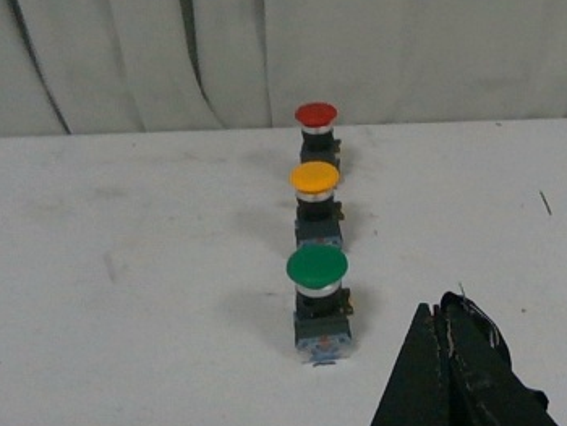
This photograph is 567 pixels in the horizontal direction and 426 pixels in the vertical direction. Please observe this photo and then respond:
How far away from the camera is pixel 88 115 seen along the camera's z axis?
2.430 ft

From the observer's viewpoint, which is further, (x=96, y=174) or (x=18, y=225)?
(x=96, y=174)

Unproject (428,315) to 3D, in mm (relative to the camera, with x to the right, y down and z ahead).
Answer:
(21, 15, 94)

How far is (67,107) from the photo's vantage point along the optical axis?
2.405ft

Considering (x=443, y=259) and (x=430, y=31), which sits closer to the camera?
(x=443, y=259)

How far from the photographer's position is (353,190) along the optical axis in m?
0.610

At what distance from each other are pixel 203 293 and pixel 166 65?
27.8 centimetres

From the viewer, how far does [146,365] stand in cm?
46.1

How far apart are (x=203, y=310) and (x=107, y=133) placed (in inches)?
13.19

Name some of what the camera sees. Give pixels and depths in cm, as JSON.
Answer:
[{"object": "yellow button", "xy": [315, 190], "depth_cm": 48.4}]

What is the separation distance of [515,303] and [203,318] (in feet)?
0.761

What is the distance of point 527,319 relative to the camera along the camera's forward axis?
45.2 centimetres

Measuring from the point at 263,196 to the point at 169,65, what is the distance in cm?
18.1

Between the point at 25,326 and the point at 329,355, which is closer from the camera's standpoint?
the point at 329,355

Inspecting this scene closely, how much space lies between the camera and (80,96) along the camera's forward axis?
0.721 m

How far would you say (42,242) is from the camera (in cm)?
59.3

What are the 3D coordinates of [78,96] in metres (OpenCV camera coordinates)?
(-0.220, -0.127, 0.721)

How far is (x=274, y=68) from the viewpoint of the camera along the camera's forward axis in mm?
675
